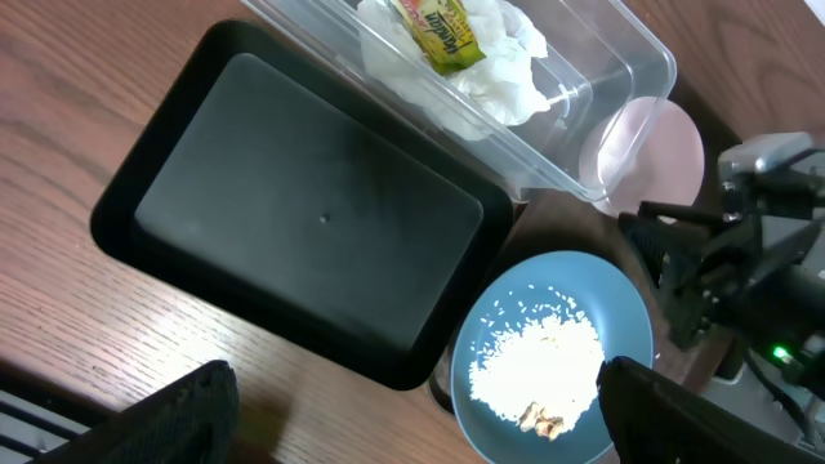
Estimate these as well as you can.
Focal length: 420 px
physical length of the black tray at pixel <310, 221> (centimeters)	27.6
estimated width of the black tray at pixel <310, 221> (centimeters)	18.5
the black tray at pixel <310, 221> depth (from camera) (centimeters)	35.0
